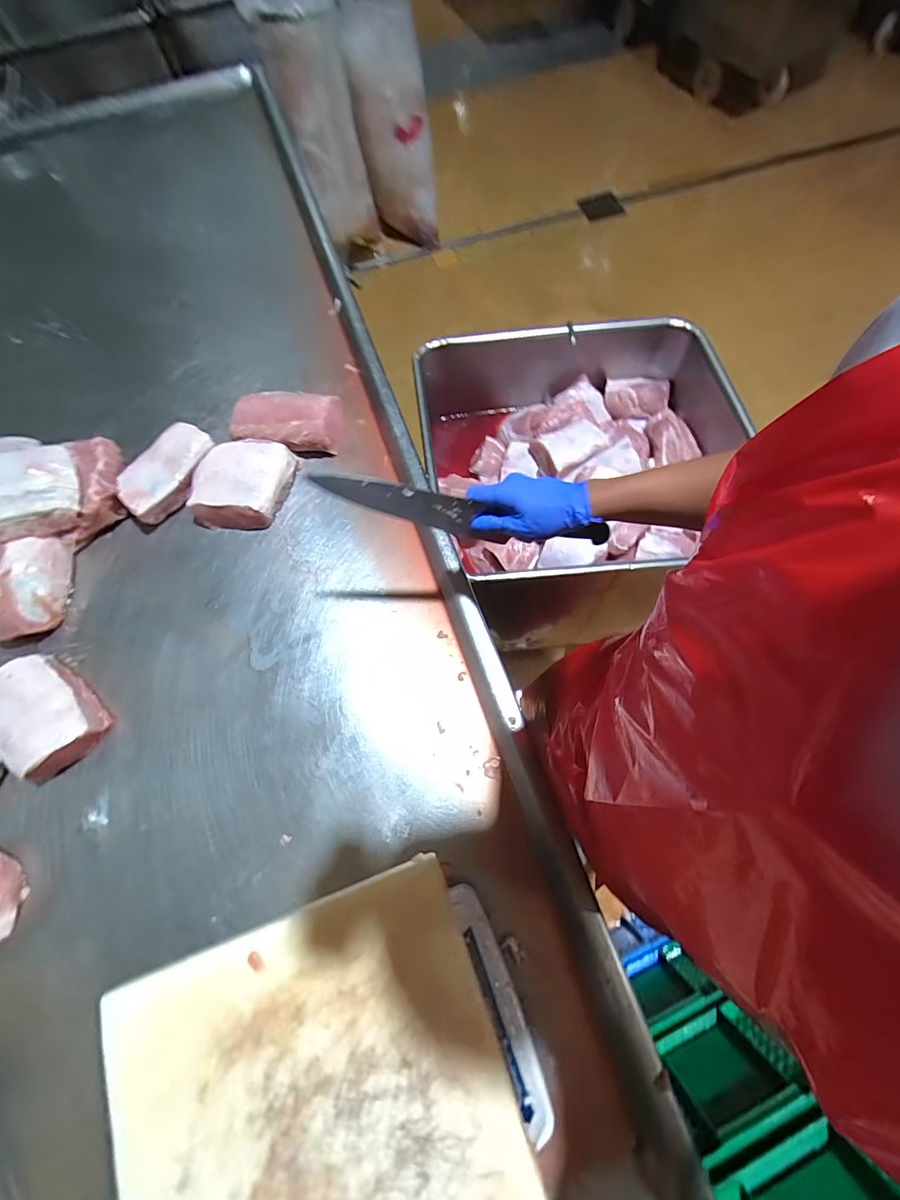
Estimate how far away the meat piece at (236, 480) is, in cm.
72.4
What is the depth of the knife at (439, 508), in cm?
52.6
